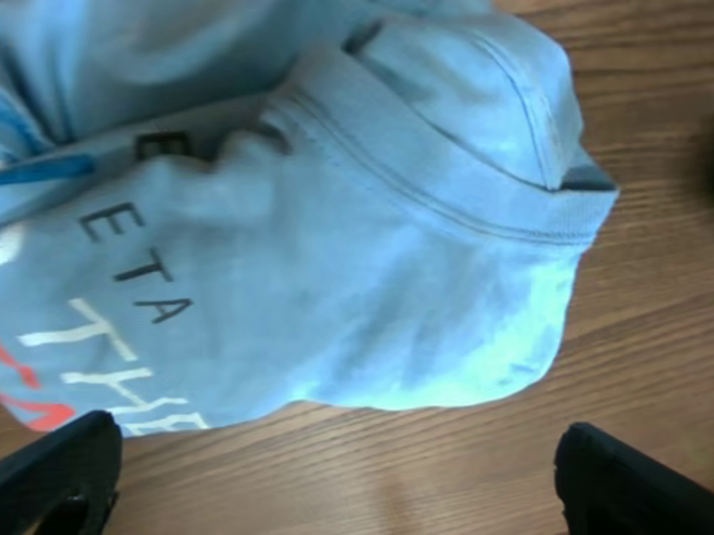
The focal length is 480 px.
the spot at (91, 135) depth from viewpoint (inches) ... 6
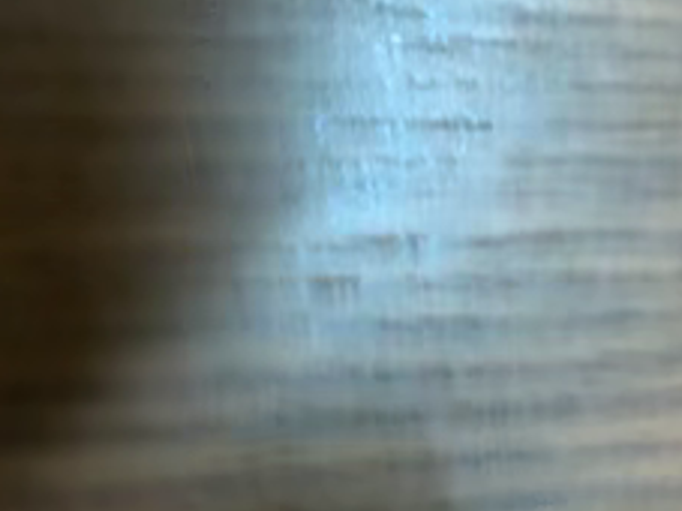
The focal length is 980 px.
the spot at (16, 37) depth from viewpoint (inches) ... 3
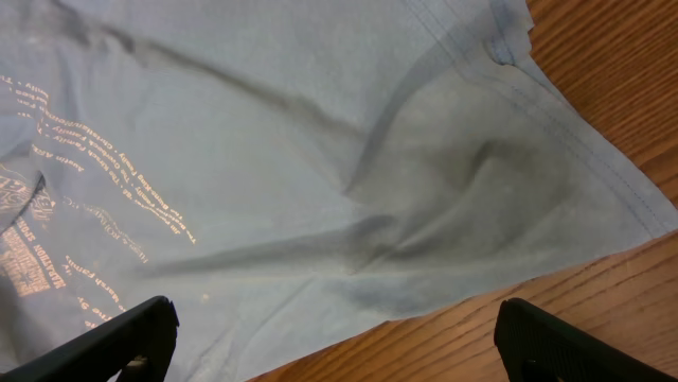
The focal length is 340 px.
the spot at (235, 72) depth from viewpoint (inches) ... 9
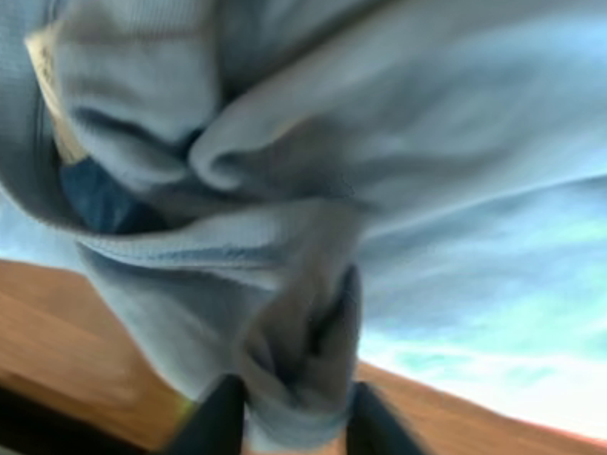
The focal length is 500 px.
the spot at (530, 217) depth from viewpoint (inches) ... 6
